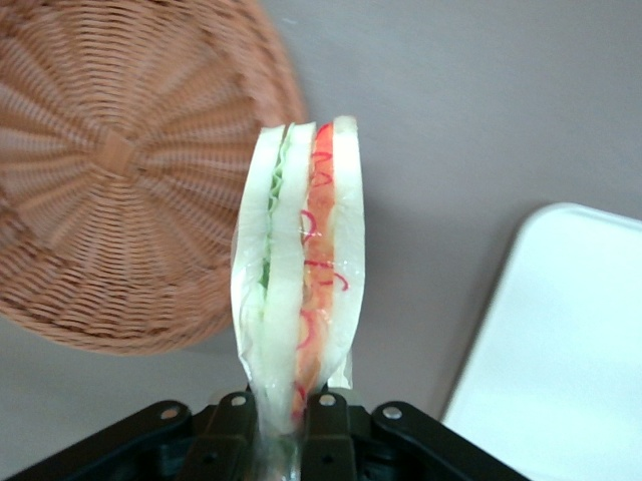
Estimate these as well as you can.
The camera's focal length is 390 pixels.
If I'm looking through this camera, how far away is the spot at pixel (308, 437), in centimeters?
It's 9.5 cm away.
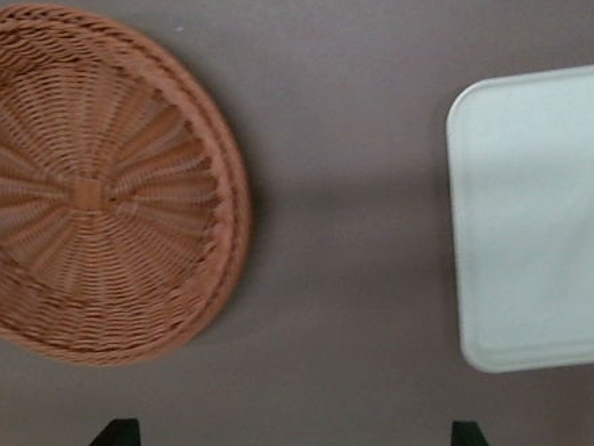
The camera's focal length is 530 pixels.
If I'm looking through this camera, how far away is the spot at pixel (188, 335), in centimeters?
It's 45.6 cm away.
